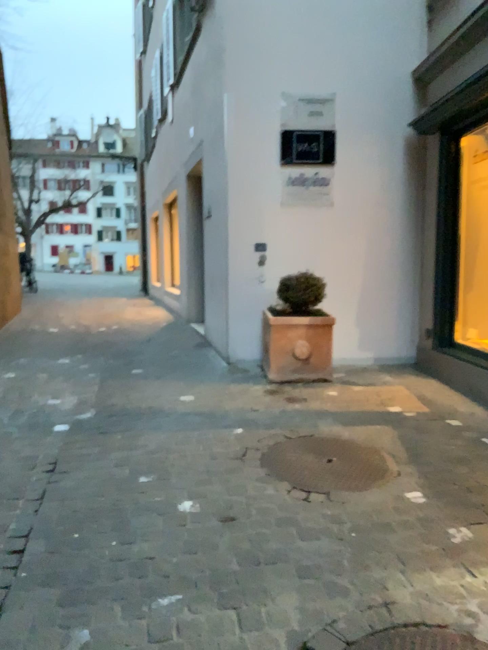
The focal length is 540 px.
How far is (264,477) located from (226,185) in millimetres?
2992

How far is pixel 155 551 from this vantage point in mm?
2113

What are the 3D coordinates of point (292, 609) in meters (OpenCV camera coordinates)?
(0.16, 0.97, 1.80)

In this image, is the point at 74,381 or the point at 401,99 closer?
the point at 74,381

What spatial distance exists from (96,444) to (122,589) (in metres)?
1.39

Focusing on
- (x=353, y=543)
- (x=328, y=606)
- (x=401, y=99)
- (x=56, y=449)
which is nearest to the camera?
(x=328, y=606)

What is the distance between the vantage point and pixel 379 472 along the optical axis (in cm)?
279

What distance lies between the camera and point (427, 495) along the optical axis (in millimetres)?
2516

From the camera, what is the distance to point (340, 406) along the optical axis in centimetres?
386

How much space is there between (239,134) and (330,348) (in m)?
2.11

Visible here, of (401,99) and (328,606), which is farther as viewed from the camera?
(401,99)

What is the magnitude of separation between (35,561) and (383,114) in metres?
4.51

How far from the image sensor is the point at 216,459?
2.98m

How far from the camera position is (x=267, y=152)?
497 centimetres

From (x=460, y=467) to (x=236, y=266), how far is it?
2.77 meters

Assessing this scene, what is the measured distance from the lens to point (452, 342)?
4.60 metres

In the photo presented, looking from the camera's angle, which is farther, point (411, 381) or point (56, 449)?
point (411, 381)

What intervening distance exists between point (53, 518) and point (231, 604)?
97 cm

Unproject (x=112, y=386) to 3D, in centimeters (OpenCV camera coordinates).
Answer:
(-107, 55, 440)

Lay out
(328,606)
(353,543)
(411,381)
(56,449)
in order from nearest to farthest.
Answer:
(328,606) < (353,543) < (56,449) < (411,381)

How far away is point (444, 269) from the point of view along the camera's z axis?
461 cm

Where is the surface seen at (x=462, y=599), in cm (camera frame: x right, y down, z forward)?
(74, 95, 182)

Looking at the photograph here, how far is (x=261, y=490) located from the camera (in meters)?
2.62
